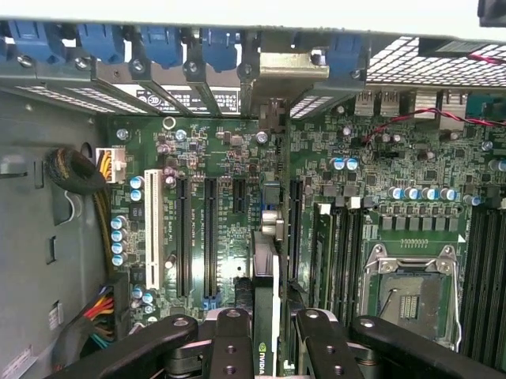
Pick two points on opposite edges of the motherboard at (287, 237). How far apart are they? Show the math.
True span: about 27.2 cm
Edges: (115, 241), (470, 234)
Span in pixels = sqrt((470 - 115)^2 + (241 - 234)^2) = 355 px
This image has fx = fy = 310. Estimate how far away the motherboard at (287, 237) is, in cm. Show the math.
Distance = focal length * true span / span in pixels = 310 * 27.2 / 355 = 23.8 cm
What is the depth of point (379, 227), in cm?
23.7
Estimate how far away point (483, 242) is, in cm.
24.0
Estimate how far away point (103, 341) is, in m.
0.207
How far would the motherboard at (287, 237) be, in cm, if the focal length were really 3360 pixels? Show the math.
Distance = focal length * true span / span in pixels = 3360 * 27.2 / 355 = 257.4 cm
